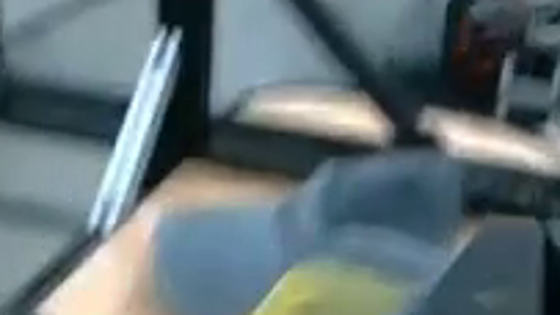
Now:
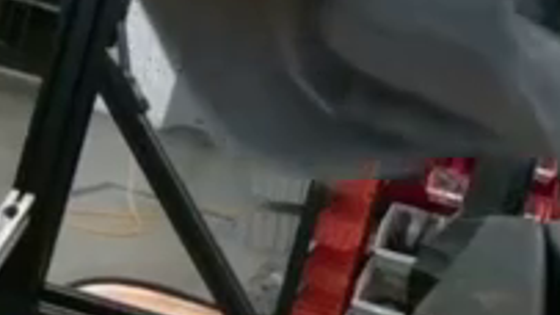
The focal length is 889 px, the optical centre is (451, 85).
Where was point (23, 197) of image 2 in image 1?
[171, 33]
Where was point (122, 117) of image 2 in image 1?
out of view
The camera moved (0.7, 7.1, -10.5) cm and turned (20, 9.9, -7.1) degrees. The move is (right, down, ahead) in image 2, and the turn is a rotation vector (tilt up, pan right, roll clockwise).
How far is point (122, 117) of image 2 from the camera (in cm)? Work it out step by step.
In image 1: out of view, so can't triangulate
Depth ≈ 76.4 cm
